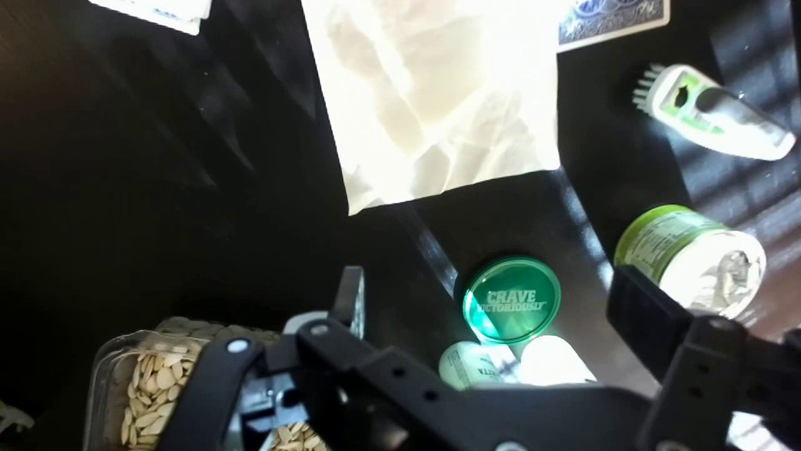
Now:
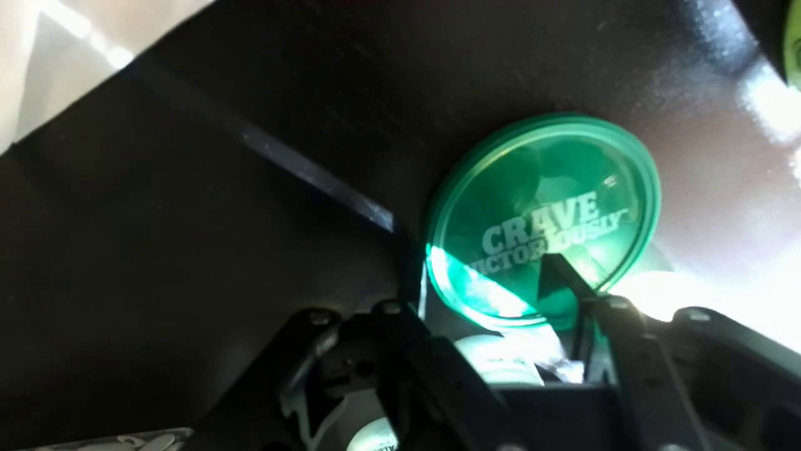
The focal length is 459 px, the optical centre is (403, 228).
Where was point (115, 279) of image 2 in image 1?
[349, 266]
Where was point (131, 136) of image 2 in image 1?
[388, 219]
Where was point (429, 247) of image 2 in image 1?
[468, 291]
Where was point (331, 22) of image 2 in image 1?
[467, 205]
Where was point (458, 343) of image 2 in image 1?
[460, 343]
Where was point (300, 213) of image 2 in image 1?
[426, 263]
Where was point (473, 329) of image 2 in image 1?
[471, 337]
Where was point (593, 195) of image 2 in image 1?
[534, 292]
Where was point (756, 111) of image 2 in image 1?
[603, 279]
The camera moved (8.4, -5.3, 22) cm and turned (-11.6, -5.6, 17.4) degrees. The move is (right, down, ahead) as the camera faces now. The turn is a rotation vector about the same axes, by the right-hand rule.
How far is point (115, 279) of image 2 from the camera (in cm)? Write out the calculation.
Same point in image 1: (349, 266)
Lens distortion: small
Without the rotation = (349, 266) rotated by (11.6, 5.6, -17.4) degrees = (393, 182)
Parallax in x = 393 - 115 = 278 px
Pixels from centre = 393 - 403 = -10 px
Depth = (focal length * move right - pixels from centre * move ahead) / parallax = (459 * 8.4 - (-10) * 22) / 278 = (3855.6 - (-220)) / 278 = 4075.6 / 278 = 14.7 cm
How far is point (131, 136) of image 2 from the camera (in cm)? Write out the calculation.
Same point in image 1: (388, 219)
Lens distortion: small
Without the rotation = (388, 219) rotated by (11.6, 5.6, -17.4) degrees = (416, 124)
Parallax in x = 416 - 131 = 285 px
Pixels from centre = 416 - 403 = 13 px
Depth = (focal length * move right - pixels from centre * move ahead) / parallax = (459 * 8.4 - 13 * 22) / 285 = (3855.6 - 286) / 285 = 3569.6 / 285 = 12.5 cm
